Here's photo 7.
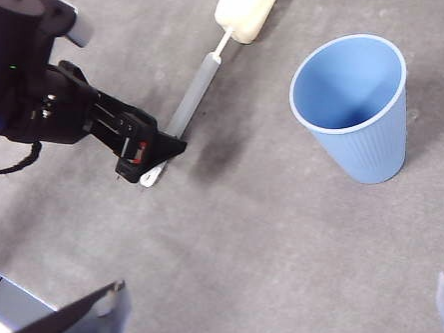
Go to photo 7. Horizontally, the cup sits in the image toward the right.
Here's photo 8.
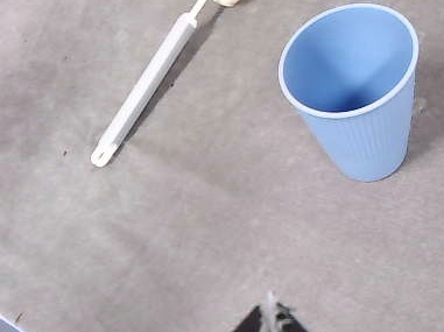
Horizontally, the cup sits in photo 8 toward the right.
